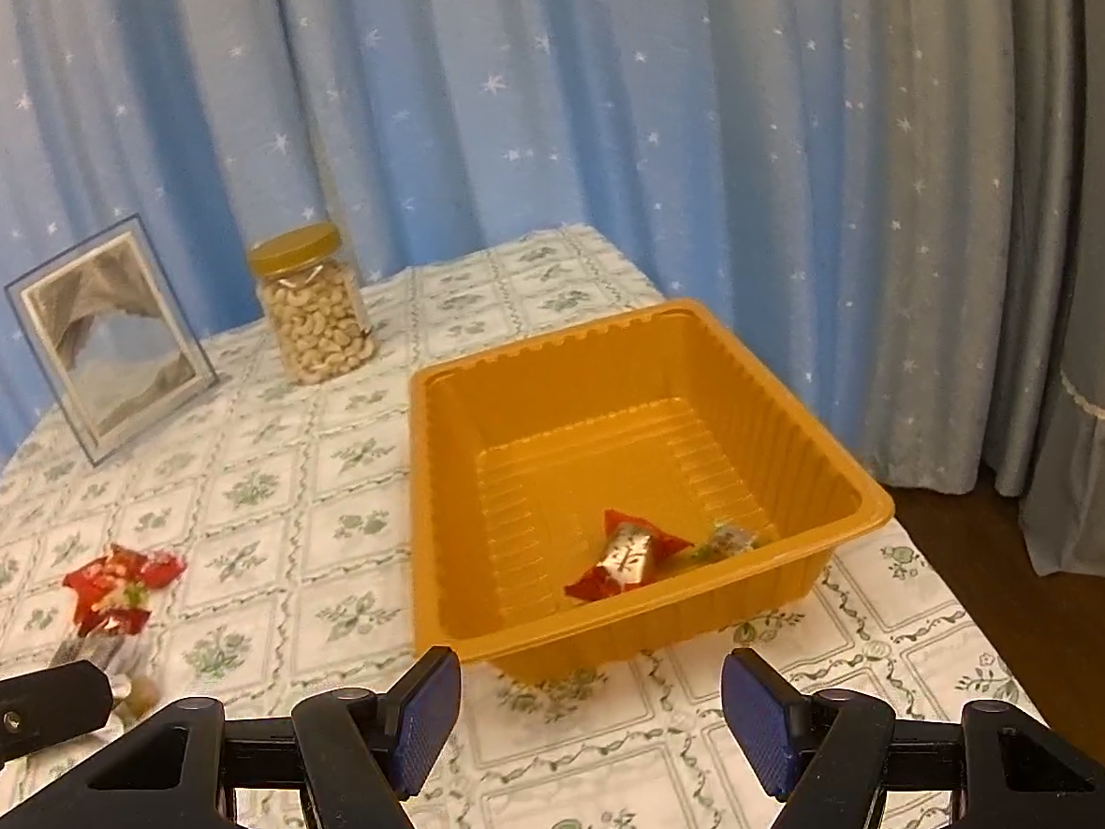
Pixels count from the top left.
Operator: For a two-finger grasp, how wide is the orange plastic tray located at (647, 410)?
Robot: 8.4 in
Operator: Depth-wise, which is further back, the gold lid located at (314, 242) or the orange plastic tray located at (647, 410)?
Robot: The gold lid
